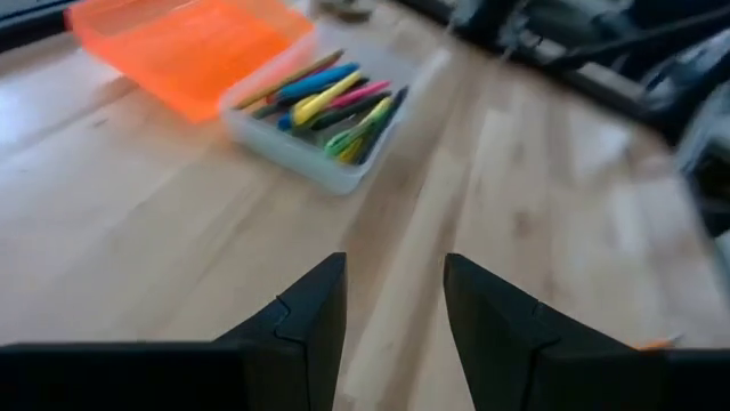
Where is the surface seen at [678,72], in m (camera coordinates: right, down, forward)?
(0.530, -0.232, 0.623)

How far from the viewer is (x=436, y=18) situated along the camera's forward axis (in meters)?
0.657

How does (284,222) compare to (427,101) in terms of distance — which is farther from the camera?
(427,101)

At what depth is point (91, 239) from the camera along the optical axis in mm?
230

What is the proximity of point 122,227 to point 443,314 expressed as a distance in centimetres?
23.0

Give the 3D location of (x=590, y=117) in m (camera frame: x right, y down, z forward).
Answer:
(0.367, -0.151, 0.603)

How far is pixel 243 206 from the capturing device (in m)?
0.281

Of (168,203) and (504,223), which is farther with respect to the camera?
(504,223)

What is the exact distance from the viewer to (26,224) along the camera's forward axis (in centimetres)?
22.4

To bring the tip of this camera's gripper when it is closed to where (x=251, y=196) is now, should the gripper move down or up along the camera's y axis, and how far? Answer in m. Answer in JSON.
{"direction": "up", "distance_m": 0.028}

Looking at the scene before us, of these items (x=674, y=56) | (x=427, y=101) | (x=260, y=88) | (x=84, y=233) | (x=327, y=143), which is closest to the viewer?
(x=84, y=233)

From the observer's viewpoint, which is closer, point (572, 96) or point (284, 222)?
point (284, 222)

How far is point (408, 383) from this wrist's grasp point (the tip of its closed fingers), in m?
0.157

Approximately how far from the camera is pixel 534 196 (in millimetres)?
408

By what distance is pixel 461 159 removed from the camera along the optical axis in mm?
411

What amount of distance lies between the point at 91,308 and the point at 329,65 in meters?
0.330

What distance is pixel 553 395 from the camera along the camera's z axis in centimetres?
5.5

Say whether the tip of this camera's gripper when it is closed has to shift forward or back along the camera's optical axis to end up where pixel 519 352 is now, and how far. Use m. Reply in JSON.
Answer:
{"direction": "back", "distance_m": 0.045}

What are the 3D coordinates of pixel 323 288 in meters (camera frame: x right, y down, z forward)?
(-0.010, 0.017, 0.081)

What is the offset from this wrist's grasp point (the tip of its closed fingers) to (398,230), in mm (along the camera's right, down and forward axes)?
(16, -1, 205)

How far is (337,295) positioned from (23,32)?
40.5 cm

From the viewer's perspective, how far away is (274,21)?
44.0 centimetres

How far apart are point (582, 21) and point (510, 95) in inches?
9.85

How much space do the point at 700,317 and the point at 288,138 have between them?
434mm

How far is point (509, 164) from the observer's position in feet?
1.429

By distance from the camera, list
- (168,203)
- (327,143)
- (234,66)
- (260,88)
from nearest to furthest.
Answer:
(168,203)
(327,143)
(260,88)
(234,66)

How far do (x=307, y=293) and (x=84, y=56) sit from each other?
38.4 centimetres
